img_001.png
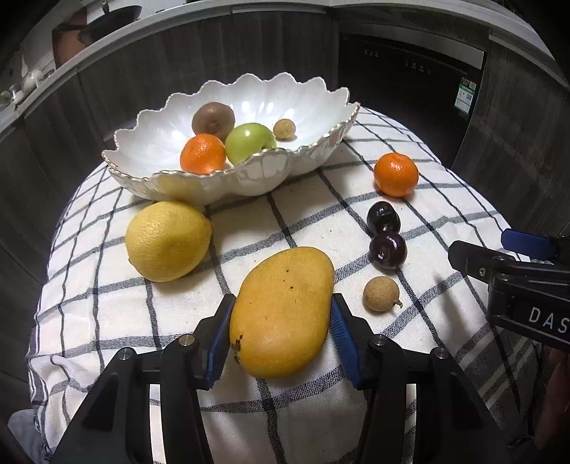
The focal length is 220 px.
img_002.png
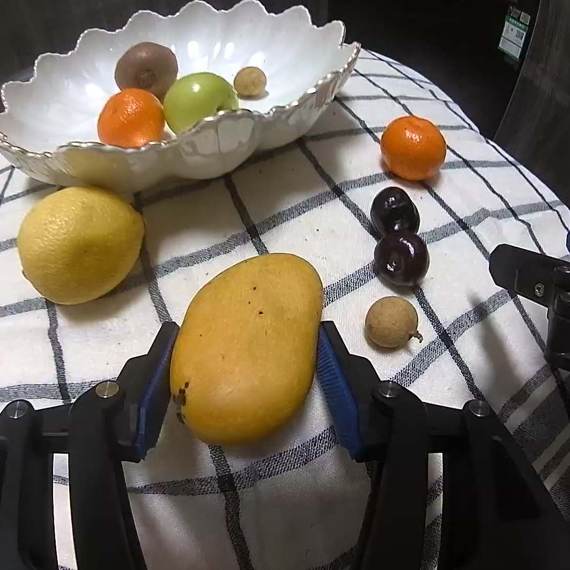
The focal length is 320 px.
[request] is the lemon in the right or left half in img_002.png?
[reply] Left.
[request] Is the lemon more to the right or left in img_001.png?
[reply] Left.
